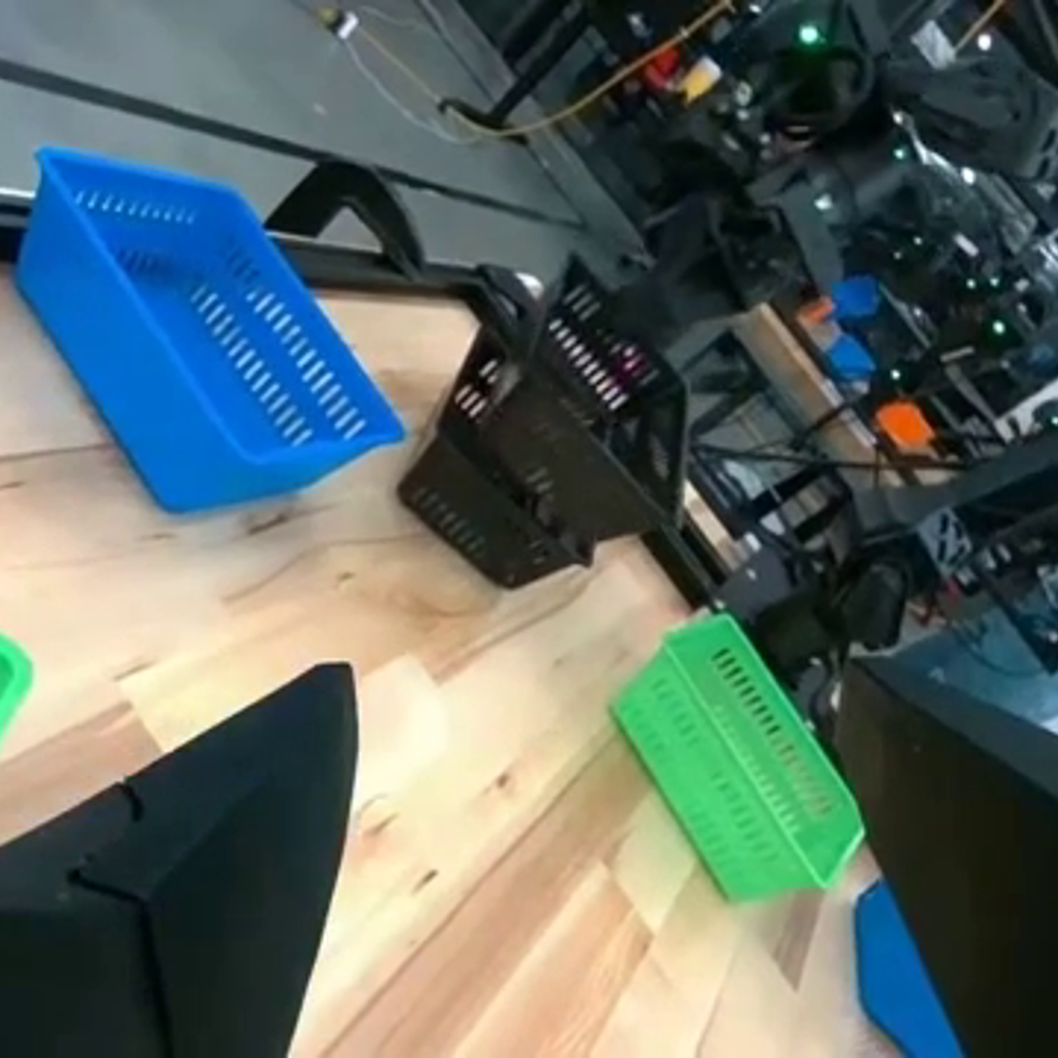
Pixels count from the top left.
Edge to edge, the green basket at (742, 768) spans 14.2 cm.
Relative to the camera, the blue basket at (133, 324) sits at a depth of 35.9 cm.
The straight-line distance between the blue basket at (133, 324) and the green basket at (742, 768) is 36.3 cm.
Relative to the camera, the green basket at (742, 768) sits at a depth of 50.3 cm.
